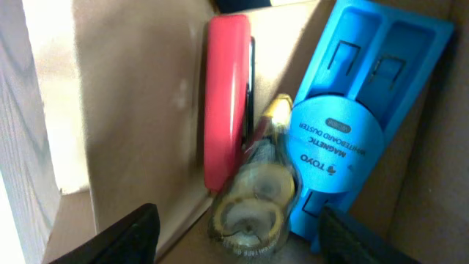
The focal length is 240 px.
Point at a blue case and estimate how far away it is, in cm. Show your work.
Location: (382, 45)
Opposite edges: (297, 92), (389, 141)
Span in pixels = sqrt((389 - 297)**2 + (141 - 92)**2) = 104 px
True span ~ 5.1 cm
Distance from the camera = focal length * true span / span in pixels = 240 * 5.1 / 104 = 11.8 cm
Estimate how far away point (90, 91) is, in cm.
8.9
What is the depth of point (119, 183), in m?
0.109
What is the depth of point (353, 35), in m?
0.120
